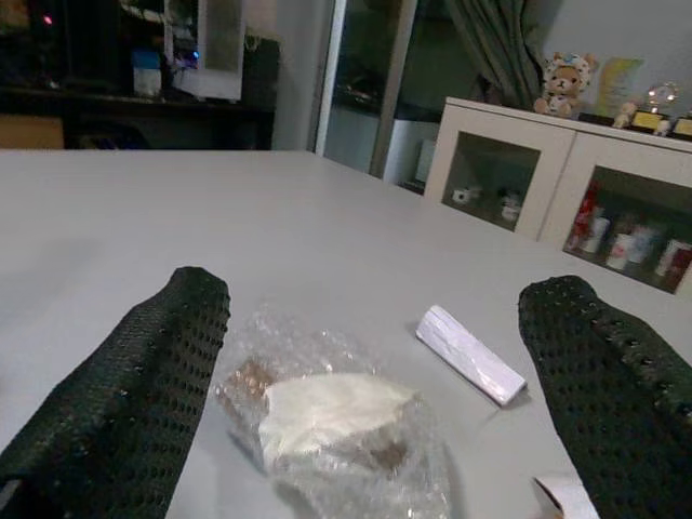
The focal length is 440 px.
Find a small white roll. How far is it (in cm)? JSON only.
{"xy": [470, 354], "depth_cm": 33.7}
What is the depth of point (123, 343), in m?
0.066
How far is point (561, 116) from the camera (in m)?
1.217
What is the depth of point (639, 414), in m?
0.064
